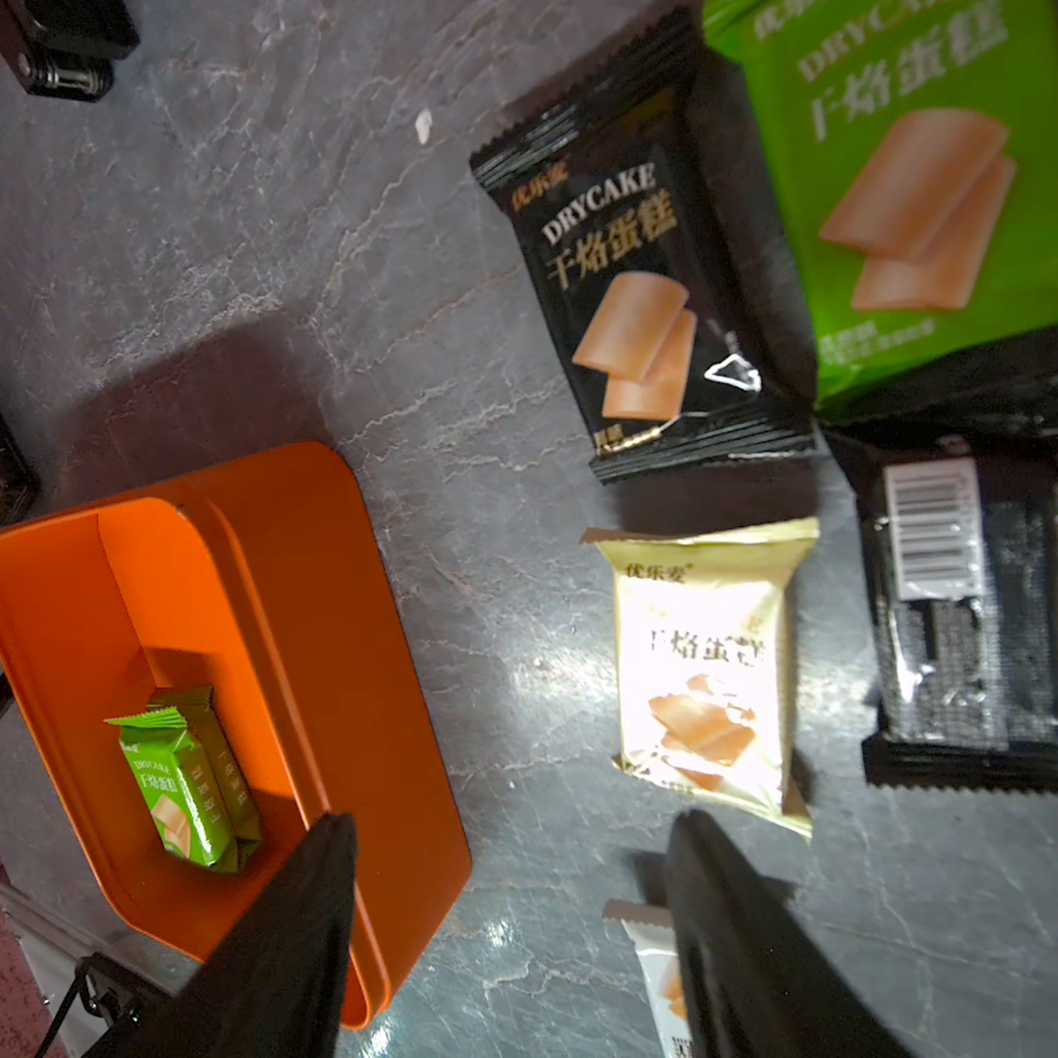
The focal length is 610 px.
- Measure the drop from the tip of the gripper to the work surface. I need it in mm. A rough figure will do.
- 92 millimeters.
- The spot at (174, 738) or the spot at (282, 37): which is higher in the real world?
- The spot at (174, 738).
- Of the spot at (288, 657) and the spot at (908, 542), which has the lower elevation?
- The spot at (908, 542).
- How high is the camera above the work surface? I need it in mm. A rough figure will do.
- 156 millimeters.
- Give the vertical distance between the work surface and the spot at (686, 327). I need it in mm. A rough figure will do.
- 15 millimeters.
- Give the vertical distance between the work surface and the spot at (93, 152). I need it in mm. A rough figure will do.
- 0 millimeters.
